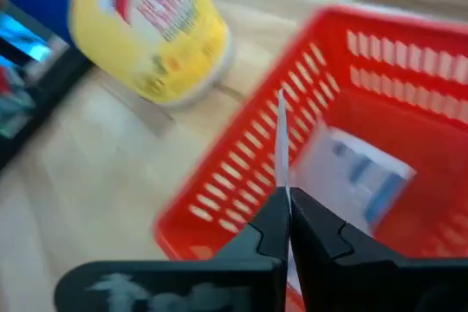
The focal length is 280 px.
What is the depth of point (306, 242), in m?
0.084
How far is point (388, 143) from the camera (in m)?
0.162
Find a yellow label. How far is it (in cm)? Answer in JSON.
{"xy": [153, 40], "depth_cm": 19.9}
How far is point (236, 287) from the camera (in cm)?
3.6
